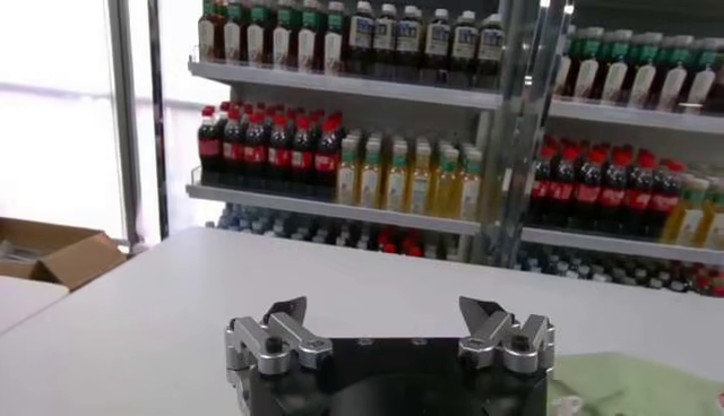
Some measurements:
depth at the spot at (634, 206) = 41.0 inches
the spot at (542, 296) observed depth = 21.6 inches
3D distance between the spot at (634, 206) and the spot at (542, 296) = 28.2 inches
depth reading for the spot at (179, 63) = 65.0 inches
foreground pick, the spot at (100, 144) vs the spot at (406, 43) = the spot at (406, 43)
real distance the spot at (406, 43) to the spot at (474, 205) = 19.2 inches
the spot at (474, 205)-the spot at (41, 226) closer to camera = the spot at (474, 205)
